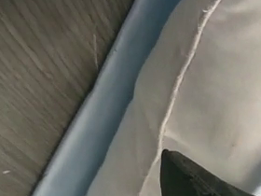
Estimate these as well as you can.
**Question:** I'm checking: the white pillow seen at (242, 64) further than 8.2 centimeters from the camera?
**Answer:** yes

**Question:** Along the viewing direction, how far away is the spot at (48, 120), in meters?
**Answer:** 0.217 meters

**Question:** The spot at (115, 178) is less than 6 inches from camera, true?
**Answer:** no

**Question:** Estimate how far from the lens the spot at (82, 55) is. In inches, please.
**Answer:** 8.1 inches

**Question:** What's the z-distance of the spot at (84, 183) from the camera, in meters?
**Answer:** 0.274 meters

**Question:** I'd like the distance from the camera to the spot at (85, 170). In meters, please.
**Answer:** 0.267 meters

